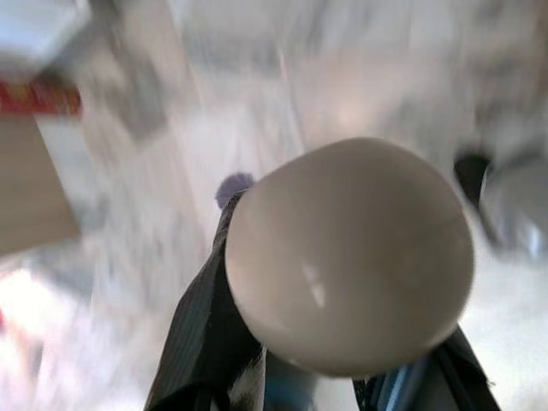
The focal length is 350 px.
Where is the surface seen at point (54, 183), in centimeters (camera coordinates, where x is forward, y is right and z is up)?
(103.0, -66.0, 6.7)

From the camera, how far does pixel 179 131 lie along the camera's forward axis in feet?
2.826

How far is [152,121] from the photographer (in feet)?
2.906

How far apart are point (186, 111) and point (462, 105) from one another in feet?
1.959

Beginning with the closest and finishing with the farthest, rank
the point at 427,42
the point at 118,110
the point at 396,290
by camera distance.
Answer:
the point at 396,290 < the point at 427,42 < the point at 118,110

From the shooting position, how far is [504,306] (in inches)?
25.71

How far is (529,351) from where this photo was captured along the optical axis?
66.0cm

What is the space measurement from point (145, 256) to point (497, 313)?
0.869 metres

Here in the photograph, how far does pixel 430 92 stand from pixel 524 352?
1.719 feet

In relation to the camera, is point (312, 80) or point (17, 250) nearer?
point (312, 80)

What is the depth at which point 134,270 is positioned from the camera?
1030mm

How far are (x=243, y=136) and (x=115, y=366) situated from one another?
93.4 centimetres

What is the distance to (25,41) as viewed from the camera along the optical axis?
0.860m

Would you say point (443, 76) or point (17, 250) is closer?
point (443, 76)

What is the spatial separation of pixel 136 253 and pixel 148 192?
199 mm

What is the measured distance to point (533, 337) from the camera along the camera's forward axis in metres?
0.652

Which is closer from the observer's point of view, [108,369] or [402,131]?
[402,131]

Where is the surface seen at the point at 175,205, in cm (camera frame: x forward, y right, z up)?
(91.4, -26.4, 0.0)

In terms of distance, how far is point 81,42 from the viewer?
91.7 centimetres

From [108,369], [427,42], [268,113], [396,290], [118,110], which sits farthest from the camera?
[108,369]

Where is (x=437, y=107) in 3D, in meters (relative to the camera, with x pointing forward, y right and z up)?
(0.634, 0.294, 0.181)

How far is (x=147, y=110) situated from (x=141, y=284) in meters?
0.506

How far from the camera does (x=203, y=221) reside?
2.928 feet
